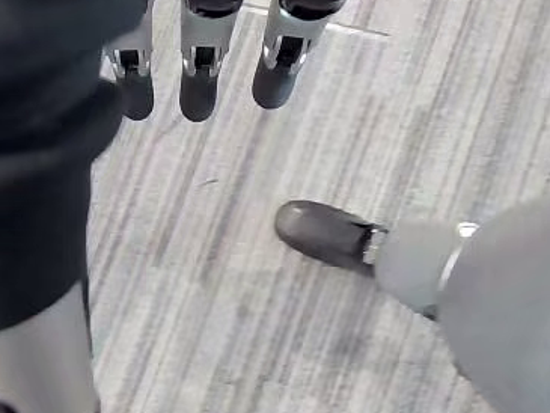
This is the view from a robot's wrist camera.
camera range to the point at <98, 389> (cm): 60.2
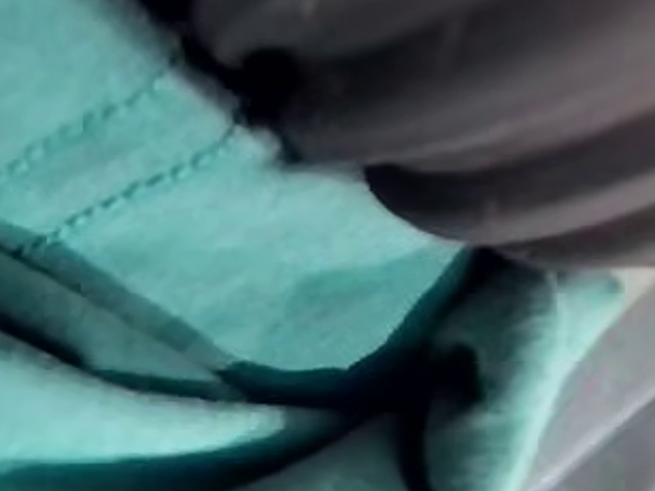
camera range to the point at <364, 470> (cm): 8.3
